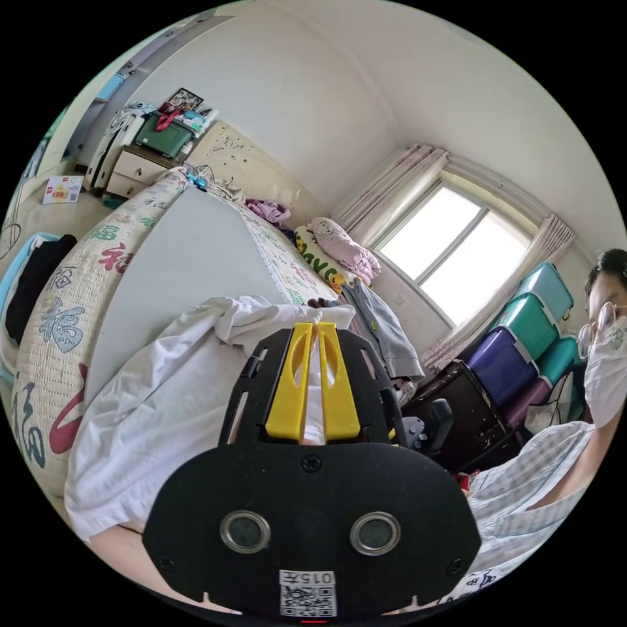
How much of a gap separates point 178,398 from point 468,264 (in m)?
2.597

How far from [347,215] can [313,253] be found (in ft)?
3.820

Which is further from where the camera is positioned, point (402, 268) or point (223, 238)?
point (402, 268)

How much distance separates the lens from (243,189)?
69.58 inches

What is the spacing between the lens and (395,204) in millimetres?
2032

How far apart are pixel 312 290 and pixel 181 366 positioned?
0.892 meters

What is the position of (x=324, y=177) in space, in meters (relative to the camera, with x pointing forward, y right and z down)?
(2.229, 0.111, -2.080)

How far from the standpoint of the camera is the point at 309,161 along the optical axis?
6.405ft

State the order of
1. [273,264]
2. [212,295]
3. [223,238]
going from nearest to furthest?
[212,295] → [223,238] → [273,264]

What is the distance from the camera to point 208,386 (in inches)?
8.97

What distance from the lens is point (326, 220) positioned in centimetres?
188.0

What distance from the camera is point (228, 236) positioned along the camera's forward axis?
742 mm

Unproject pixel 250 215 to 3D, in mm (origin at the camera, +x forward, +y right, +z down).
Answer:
(1564, -655, -1016)

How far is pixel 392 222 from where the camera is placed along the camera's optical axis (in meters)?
2.271

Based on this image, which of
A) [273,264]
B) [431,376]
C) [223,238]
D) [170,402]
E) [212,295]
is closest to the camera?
[170,402]

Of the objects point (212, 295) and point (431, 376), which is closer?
point (212, 295)

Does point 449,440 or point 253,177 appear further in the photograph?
point 253,177

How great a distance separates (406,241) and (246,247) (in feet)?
7.442

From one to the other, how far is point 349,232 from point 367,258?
969mm

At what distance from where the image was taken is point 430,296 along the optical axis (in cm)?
193.5

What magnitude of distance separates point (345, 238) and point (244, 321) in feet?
5.534

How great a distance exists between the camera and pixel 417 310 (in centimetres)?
183.0

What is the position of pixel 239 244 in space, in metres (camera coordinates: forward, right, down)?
(0.762, -0.359, -0.342)
